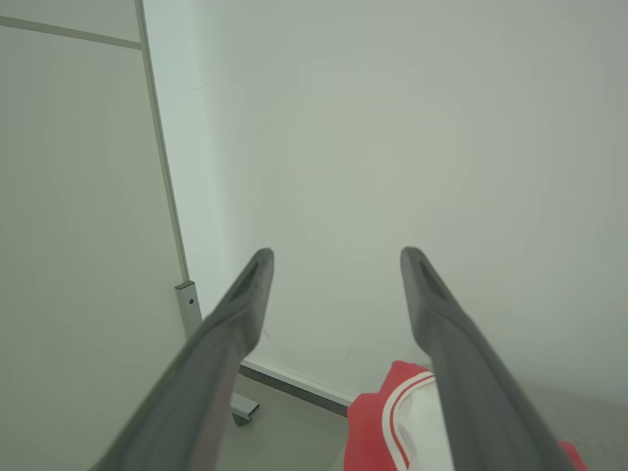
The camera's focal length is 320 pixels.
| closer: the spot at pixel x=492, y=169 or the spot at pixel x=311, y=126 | The spot at pixel x=492, y=169 |
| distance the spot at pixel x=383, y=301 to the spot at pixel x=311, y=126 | 38.5 centimetres |
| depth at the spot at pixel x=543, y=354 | 51.2 centimetres |
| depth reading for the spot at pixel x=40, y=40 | 52.8 centimetres |
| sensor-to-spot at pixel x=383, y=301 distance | 65.1 centimetres |
